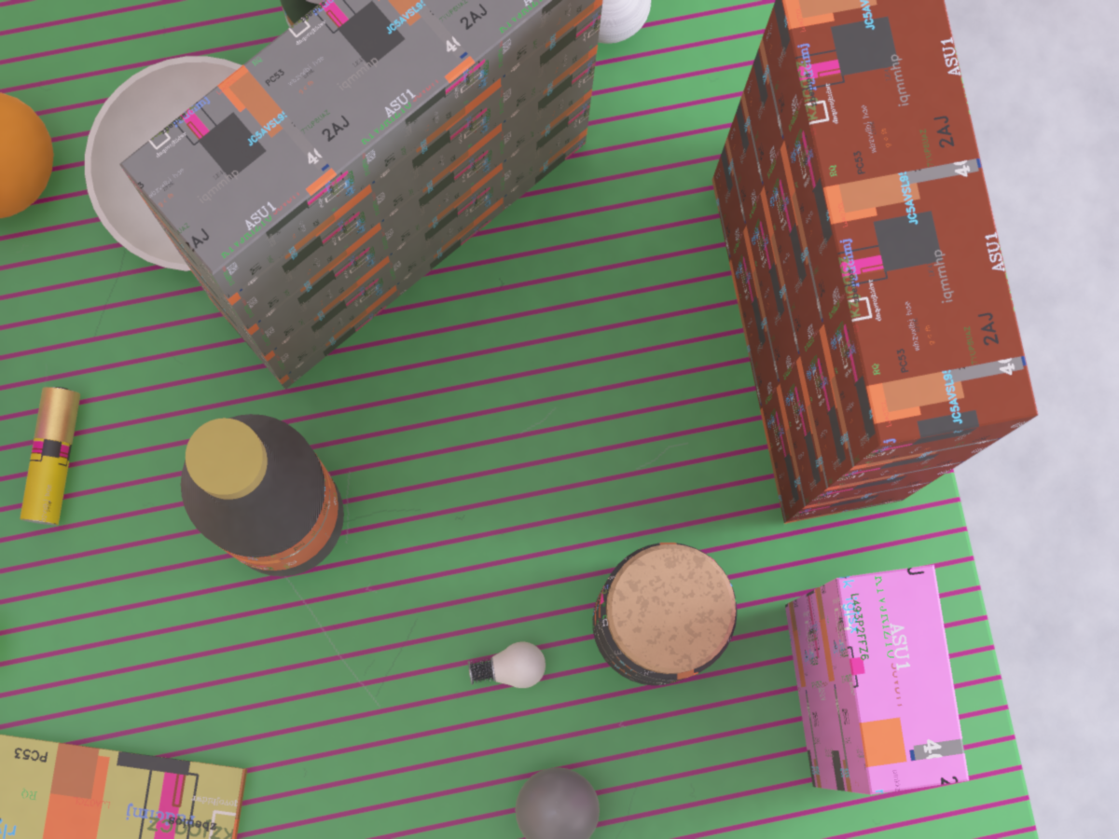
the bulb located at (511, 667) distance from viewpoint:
110 cm.
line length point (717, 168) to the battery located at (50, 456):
35 cm.
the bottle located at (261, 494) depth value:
94 cm.
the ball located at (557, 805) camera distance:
107 cm.
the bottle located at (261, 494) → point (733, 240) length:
30 cm.
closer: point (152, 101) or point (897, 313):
Point (897, 313).
